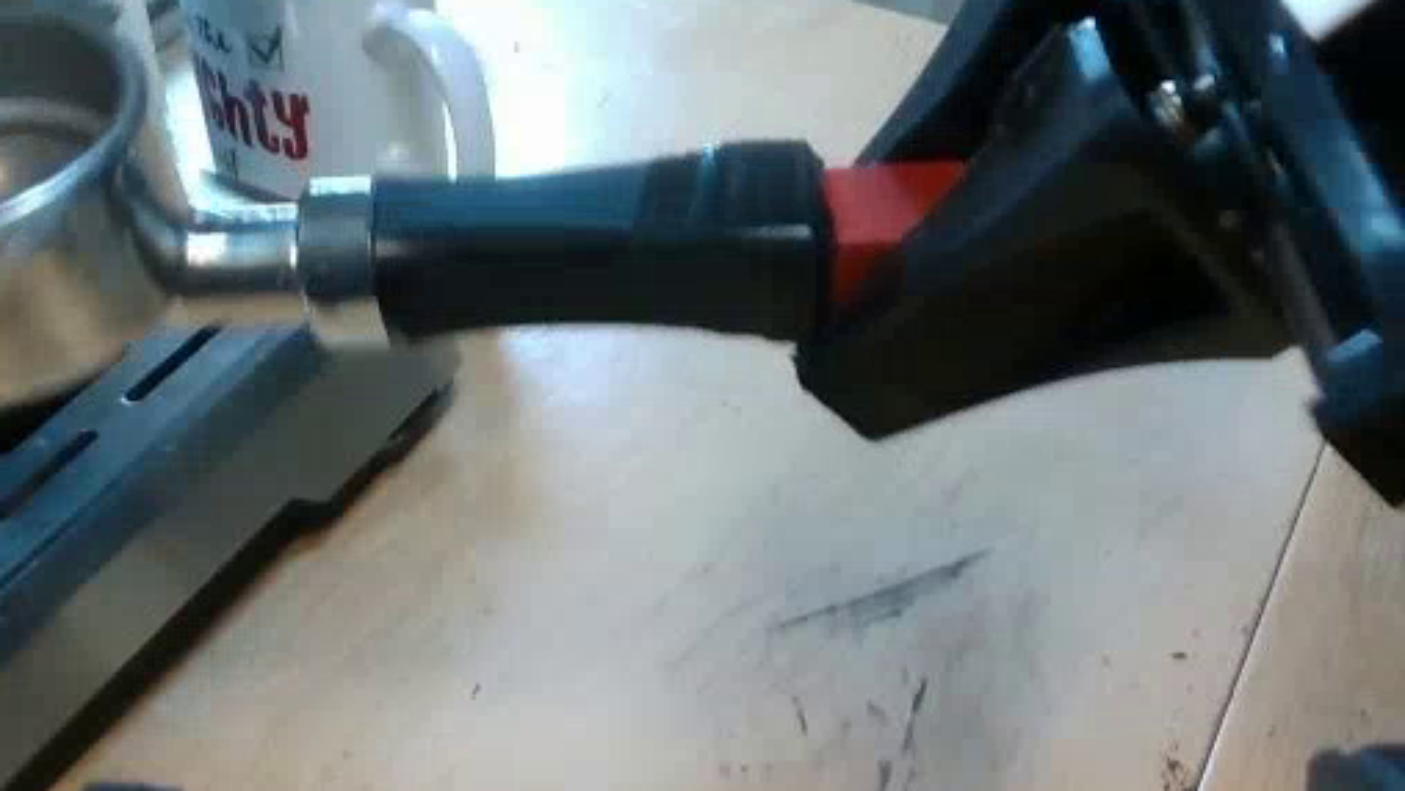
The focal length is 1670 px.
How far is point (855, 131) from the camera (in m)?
0.643
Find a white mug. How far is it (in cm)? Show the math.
Location: (311, 17)
Opposite edges: (195, 62), (433, 11)
Size in the image = √((433 − 195)² + (62 − 11)²) = 243 px
Actual size ≈ 8.1 cm
Distance = focal length × actual size ÷ size in the image = 1670 × 8.1 ÷ 243 = 55.7 cm
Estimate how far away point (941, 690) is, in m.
0.446
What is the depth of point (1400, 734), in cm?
44.1
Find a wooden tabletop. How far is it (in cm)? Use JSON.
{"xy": [864, 723], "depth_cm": 43.6}
